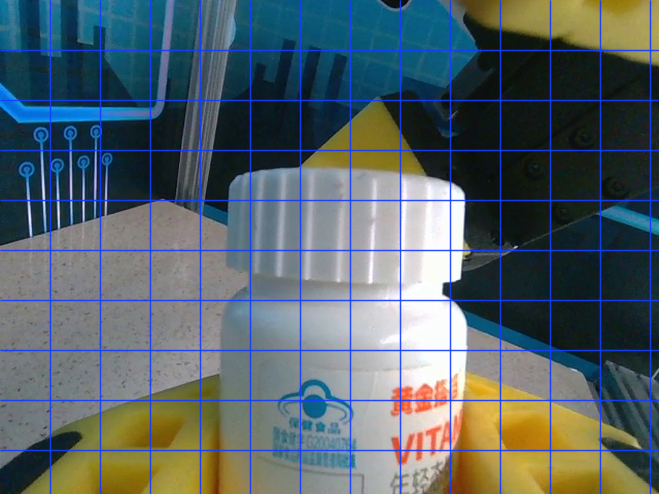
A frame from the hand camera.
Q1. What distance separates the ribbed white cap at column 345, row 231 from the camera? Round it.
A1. 0.05 meters

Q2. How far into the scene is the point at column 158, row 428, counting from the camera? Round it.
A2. 0.07 meters

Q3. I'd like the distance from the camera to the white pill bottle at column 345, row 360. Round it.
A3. 0.05 meters

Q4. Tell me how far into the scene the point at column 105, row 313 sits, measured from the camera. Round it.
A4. 0.40 meters

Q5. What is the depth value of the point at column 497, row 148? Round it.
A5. 0.13 meters

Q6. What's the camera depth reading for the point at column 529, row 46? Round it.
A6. 0.11 meters

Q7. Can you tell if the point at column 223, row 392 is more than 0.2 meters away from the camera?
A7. no

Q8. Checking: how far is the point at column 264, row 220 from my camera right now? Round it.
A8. 0.06 meters

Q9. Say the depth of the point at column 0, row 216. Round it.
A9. 0.45 meters

